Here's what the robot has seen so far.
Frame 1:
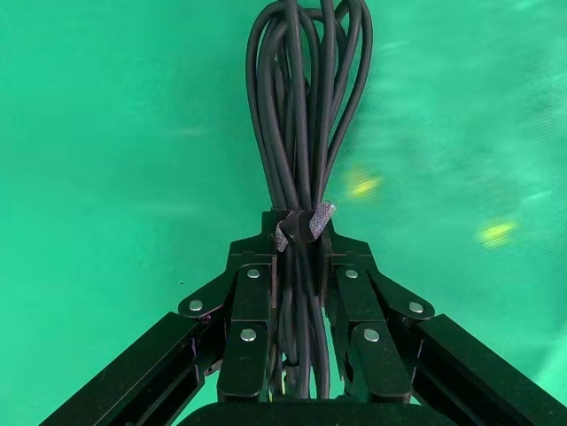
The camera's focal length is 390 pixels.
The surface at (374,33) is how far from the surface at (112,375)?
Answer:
About 16.0 cm.
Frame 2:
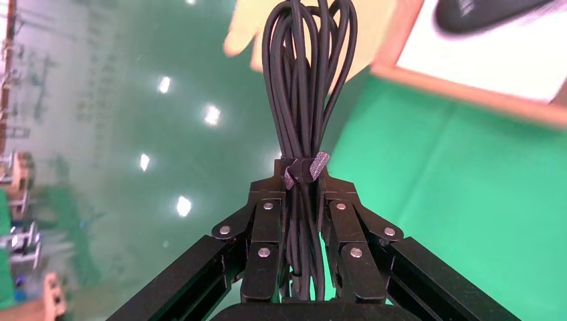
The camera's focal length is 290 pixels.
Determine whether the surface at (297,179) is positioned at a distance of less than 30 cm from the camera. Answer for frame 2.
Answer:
Yep.
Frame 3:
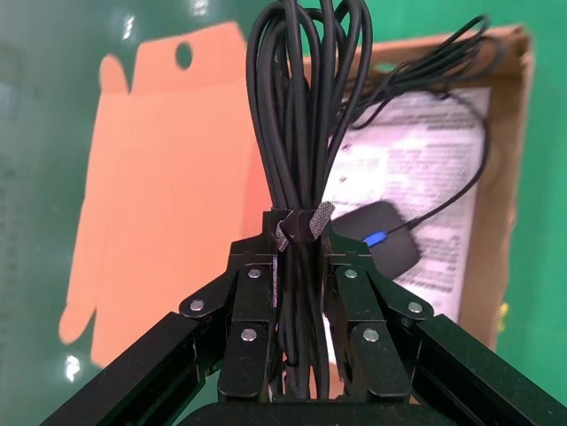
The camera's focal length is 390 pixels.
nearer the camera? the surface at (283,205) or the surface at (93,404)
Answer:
The surface at (93,404).
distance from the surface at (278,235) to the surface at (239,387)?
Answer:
About 7.0 cm.
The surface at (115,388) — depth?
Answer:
About 7.8 cm.
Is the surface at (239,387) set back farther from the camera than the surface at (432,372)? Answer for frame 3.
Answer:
Nope.
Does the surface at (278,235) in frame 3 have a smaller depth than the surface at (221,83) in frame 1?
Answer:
Yep.
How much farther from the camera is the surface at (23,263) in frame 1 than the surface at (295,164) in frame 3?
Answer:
5.8 cm.
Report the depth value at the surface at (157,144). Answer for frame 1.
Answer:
About 18.0 cm.
